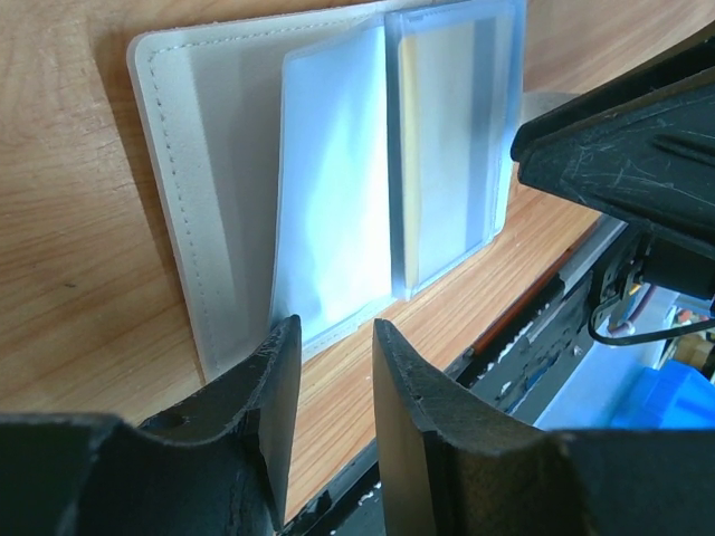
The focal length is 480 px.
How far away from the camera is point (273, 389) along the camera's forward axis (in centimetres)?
9.1

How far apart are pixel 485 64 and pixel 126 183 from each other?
13.2 cm

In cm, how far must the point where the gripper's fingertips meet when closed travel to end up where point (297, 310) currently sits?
1.4

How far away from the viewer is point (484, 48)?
172mm

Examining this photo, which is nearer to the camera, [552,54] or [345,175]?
[345,175]

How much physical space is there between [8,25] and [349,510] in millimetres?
224

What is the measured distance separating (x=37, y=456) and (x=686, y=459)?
0.04 metres

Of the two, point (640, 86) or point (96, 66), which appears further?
point (640, 86)

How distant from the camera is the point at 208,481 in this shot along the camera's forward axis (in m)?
0.05

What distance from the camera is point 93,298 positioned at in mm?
106

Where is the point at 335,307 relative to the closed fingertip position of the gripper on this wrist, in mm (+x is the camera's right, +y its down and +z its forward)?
(-1, -5, 16)

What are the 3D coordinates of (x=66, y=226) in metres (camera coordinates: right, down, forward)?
(-0.060, -0.009, 0.097)

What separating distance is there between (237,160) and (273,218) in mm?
21

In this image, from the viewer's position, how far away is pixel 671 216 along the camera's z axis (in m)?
0.14

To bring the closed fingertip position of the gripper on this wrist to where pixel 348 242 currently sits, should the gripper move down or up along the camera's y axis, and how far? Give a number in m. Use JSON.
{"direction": "up", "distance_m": 0.027}

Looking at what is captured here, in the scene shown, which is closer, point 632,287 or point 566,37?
point 566,37

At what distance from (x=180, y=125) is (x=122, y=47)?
18 millimetres

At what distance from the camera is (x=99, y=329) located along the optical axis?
0.360ft

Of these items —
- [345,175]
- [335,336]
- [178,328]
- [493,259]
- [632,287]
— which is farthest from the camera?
[632,287]

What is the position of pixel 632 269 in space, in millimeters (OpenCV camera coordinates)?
(235, 1, 420)

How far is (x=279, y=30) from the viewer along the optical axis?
0.379 feet

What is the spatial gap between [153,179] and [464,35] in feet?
0.37

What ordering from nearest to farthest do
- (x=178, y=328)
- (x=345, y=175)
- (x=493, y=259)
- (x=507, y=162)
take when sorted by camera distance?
(x=178, y=328) → (x=345, y=175) → (x=507, y=162) → (x=493, y=259)

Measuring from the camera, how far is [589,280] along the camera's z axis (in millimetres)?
381

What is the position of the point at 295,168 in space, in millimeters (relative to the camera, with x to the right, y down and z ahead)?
(-17, -27, 132)

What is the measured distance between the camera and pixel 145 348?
0.393 ft

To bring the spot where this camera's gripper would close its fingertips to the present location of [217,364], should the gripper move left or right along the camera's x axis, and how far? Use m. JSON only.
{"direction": "left", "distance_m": 0.033}
